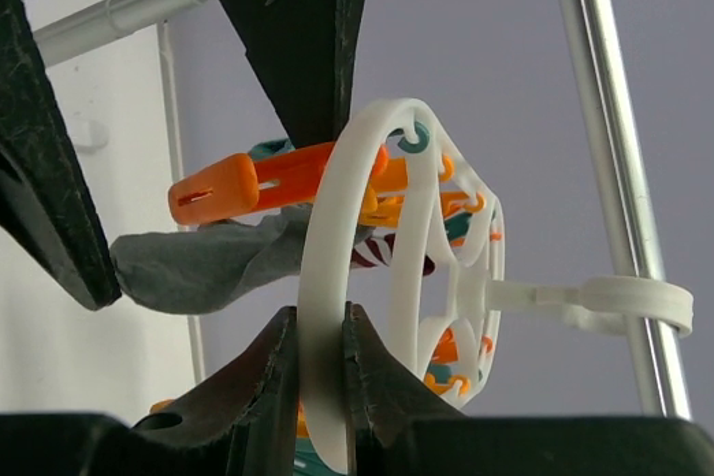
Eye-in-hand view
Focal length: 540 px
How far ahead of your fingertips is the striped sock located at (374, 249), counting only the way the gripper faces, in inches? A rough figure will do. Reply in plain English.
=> Depth-wise, along the approach, the striped sock located at (374, 249) lies in front of the fingers by 2 in.
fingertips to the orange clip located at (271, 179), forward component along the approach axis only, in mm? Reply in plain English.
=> Along the gripper's pointing direction, the orange clip located at (271, 179) lies ahead of the fingertips by 33 mm.
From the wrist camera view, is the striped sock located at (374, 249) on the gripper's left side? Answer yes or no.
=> no
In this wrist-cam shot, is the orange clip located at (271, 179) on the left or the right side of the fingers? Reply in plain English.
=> Relative to the end effector, the orange clip located at (271, 179) falls on the left.
